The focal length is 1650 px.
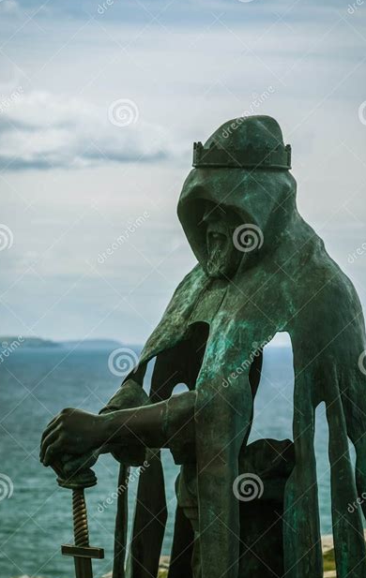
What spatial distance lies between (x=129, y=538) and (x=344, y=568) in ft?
6.43

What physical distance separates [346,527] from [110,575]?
5.02 metres

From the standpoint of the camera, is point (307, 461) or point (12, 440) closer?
point (307, 461)

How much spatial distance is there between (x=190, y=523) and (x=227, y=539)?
37.4 inches

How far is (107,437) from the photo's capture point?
10607mm

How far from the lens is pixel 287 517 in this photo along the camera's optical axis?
407 inches

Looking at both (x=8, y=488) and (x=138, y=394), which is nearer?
(x=138, y=394)

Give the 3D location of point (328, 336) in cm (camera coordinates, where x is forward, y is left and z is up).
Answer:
(1039, -92, -30)

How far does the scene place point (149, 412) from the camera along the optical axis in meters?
10.6

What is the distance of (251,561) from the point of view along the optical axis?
35.1ft

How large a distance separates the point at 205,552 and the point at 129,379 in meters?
1.52

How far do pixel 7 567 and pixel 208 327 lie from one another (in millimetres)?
20897

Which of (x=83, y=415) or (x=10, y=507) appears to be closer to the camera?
(x=83, y=415)

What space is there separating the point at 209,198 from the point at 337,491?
2.07 metres

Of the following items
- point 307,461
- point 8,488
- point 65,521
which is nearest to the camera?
point 307,461

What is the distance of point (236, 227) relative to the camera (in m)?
10.7

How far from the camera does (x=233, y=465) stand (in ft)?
33.8

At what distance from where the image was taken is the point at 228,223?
10.8 meters

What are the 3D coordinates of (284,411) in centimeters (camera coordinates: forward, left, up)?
(4861, -300, -362)

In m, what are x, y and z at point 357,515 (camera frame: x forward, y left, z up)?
(10.35, -1.09, -1.42)

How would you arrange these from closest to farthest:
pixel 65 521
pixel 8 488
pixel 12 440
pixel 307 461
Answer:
pixel 307 461
pixel 8 488
pixel 65 521
pixel 12 440

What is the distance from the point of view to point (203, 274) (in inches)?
447

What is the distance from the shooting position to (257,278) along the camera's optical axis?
10.7 m
